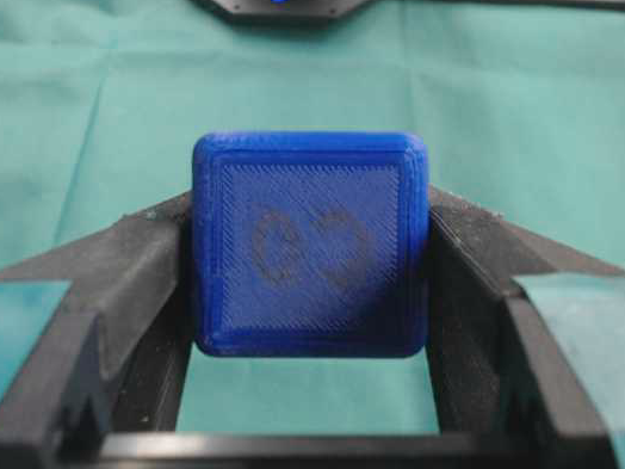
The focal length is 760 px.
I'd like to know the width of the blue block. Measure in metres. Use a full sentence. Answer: The blue block has a width of 0.042 metres.
